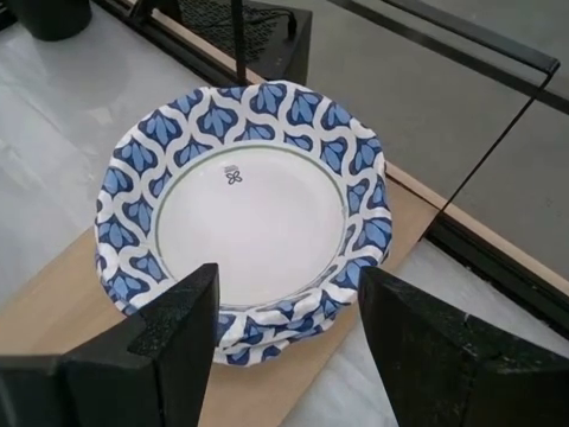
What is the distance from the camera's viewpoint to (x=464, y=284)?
1.042ft

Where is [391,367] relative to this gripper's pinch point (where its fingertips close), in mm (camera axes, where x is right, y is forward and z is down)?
(21, -24, 15)

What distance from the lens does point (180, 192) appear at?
0.263 m

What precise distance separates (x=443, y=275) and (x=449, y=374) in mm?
276

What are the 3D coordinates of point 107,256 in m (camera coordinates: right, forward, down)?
(-0.097, 0.202, 0.024)

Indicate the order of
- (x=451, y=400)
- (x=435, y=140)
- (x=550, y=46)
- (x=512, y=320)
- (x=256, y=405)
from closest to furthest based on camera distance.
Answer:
(x=451, y=400), (x=256, y=405), (x=512, y=320), (x=435, y=140), (x=550, y=46)

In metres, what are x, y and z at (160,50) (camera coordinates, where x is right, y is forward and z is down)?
(-0.149, 0.445, -0.195)

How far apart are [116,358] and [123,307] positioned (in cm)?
14.5

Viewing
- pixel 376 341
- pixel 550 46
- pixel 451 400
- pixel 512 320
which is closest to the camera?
pixel 451 400

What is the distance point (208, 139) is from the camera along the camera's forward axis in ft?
0.912

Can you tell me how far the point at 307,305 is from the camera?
7.35 inches

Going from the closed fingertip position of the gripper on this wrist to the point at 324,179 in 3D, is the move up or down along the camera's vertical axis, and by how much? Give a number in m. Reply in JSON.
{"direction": "up", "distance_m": 0.042}

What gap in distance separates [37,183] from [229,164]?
215 millimetres

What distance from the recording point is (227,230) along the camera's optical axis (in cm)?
25.3

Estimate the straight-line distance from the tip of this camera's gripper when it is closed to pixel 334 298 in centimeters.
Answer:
8.7

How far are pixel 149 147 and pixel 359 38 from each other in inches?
63.11

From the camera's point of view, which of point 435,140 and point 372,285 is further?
point 435,140

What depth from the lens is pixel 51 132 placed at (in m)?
0.383

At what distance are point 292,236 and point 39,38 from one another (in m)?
0.429

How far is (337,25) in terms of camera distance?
5.534 feet

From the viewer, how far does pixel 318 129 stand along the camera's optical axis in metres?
0.260

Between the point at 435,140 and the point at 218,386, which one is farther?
the point at 435,140

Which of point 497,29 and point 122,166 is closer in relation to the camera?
point 122,166

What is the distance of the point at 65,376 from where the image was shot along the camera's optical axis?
34 mm

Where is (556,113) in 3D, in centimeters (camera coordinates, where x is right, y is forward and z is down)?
(102.2, 150.0, -37.8)

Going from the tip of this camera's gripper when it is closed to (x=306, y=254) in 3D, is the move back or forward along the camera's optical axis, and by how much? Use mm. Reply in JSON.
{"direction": "forward", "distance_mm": 131}

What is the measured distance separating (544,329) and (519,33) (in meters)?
1.846
